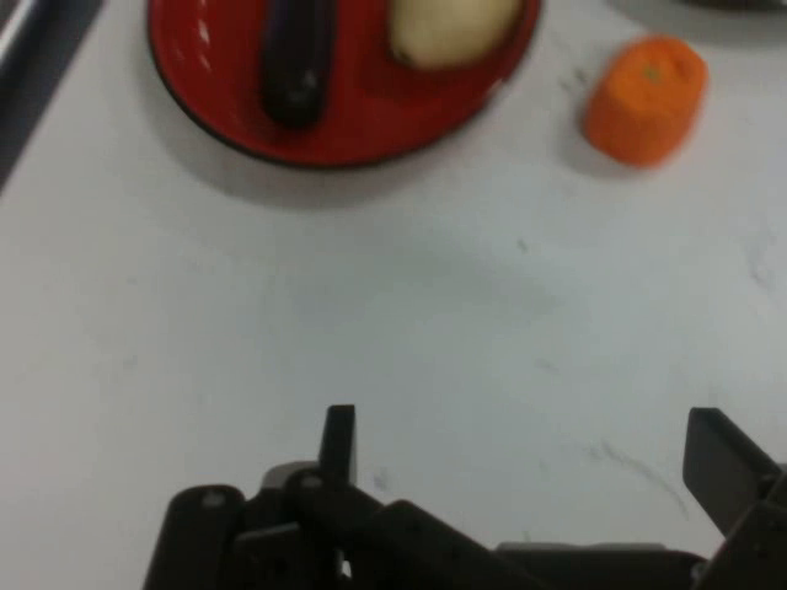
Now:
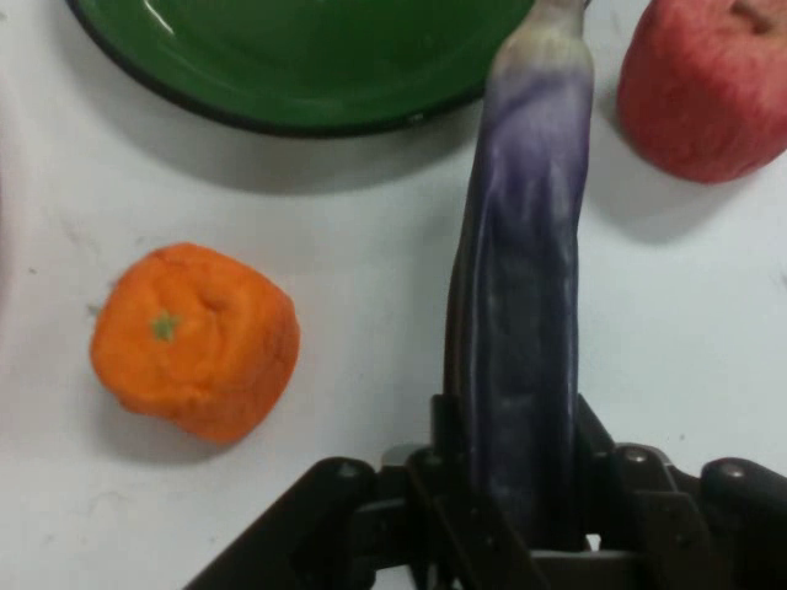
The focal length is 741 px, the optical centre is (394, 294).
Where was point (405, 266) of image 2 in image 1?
[754, 90]
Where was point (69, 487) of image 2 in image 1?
[534, 162]
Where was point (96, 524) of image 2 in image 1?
[548, 183]
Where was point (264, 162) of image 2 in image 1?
[672, 17]
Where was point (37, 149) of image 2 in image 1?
out of view
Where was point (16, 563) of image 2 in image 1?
[498, 193]
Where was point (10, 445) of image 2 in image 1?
[500, 135]
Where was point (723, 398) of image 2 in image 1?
out of view
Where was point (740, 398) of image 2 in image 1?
out of view
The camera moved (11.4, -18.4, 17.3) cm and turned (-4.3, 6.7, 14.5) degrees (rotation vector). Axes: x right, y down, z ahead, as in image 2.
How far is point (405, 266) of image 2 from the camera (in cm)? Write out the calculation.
In image 1: (754, 90)
Lens distortion: small
With the camera's turn undone = (754, 90) rotated by (4.3, -6.7, -14.5) degrees = (594, -33)
Parallax in y = -33 - 266 = -299 px
Pixels from centre = -33 - 294 = -327 px
Depth = (focal length * move down - pixels from centre * move ahead) / parallax = (741 * (-18.4) - (-327) * 17.3) / (-299) = (-13634.4 - (-5657.1)) / (-299) = -7977.3 / (-299) = 26.7 cm
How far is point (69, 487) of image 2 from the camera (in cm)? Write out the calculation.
In image 1: (534, 162)
Lens distortion: small
With the camera's turn undone = (534, 162) rotated by (4.3, -6.7, -14.5) degrees = (404, 86)
Parallax in y = 86 - 487 = -401 px
Pixels from centre = 86 - 294 = -208 px
Depth = (focal length * move down - pixels from centre * move ahead) / parallax = (741 * (-18.4) - (-208) * 17.3) / (-401) = (-13634.4 - (-3598.4)) / (-401) = -10036 / (-401) = 25.0 cm
